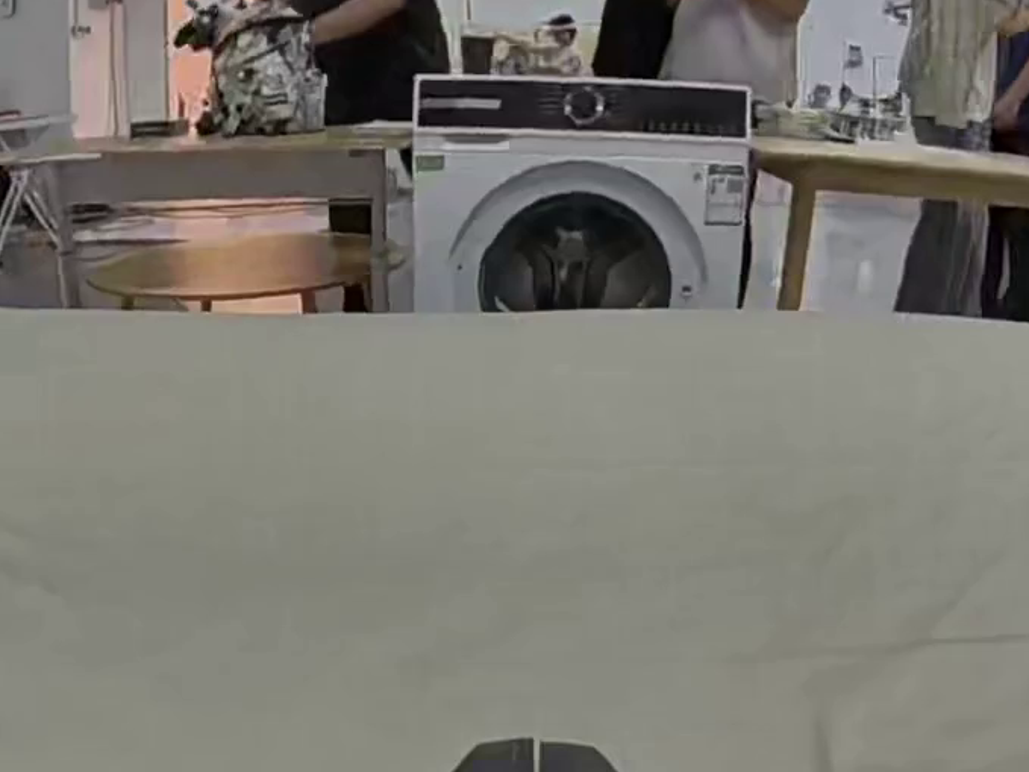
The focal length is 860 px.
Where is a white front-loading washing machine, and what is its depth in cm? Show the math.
Location: (549, 190)
Edge pixels: (412, 193), (746, 193)
Size in the image = 746 − 412 = 334 px
Physical size ≈ 58.1 cm
Depth = focal length × physical size ÷ size in the image = 860 × 58.1 ÷ 334 = 149.6 cm
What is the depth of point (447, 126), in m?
1.43
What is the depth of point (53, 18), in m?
5.17
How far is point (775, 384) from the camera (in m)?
0.77
